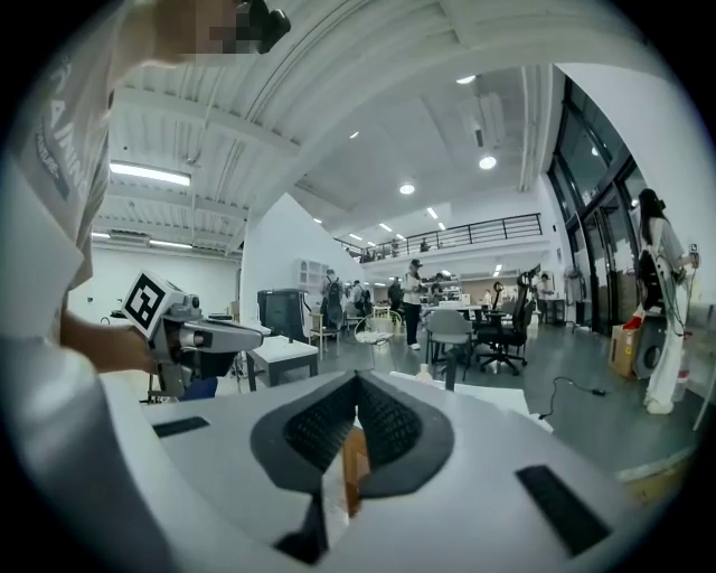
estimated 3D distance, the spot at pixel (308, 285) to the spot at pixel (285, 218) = 1.70 m
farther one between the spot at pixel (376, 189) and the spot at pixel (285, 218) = the spot at pixel (376, 189)
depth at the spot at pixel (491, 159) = 3.46 m
